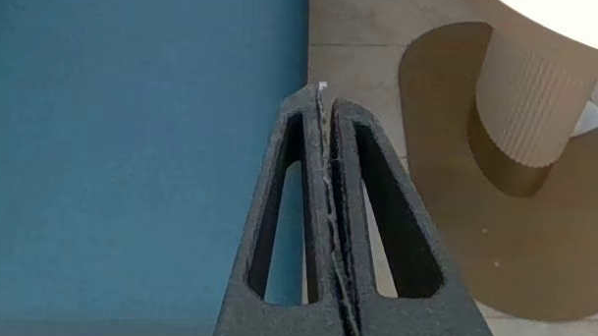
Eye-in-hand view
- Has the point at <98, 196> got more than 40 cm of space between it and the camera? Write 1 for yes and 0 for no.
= 1
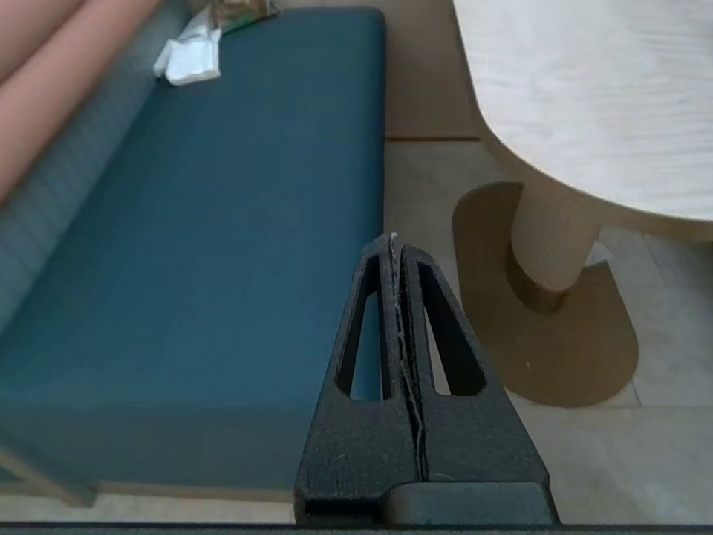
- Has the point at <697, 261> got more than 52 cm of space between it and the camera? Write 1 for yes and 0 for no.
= 1
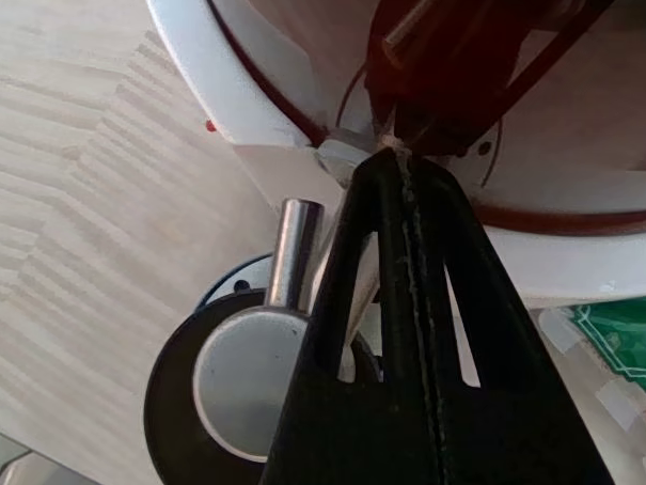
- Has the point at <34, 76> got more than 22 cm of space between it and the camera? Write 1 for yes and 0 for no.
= 1
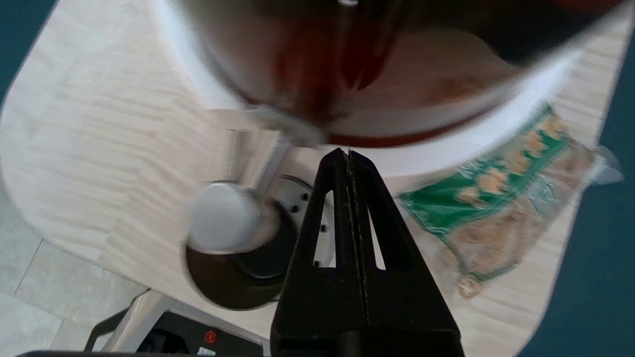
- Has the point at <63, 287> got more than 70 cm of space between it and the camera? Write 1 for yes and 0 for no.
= 1
